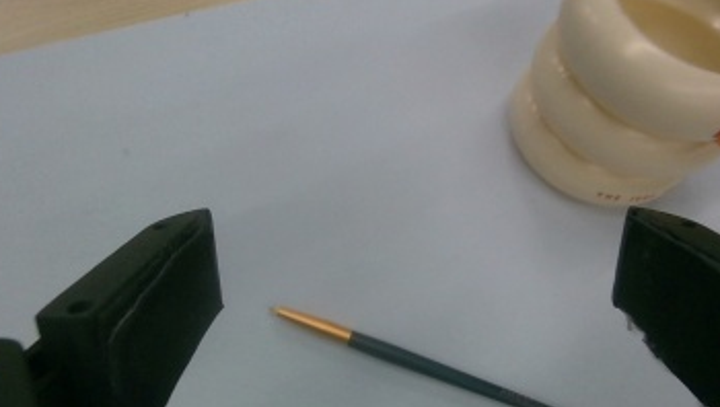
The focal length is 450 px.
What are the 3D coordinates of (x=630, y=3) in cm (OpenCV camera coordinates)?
(12.8, -9.5, 20.5)

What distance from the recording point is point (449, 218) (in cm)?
23.6

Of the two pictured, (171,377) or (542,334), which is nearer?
(171,377)

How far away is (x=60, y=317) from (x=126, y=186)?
0.196m

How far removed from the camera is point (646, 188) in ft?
0.715

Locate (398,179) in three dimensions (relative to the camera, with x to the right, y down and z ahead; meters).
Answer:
(0.021, -0.013, 0.244)

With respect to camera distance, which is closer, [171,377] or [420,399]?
[171,377]

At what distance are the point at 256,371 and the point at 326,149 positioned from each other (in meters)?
0.119

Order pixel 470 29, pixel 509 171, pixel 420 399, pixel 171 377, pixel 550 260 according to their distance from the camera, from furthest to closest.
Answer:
1. pixel 470 29
2. pixel 509 171
3. pixel 550 260
4. pixel 420 399
5. pixel 171 377

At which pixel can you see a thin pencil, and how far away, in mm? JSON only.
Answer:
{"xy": [424, 364], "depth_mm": 201}

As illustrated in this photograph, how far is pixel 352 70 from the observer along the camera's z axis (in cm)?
27.4

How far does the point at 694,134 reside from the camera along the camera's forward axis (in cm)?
17.3

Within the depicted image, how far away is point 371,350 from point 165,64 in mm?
203

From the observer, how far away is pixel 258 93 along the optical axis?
26.3 cm

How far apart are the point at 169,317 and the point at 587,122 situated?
0.617 ft

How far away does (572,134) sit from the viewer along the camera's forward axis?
0.205 meters

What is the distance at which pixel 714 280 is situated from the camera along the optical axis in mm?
69

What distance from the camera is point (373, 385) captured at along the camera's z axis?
200mm
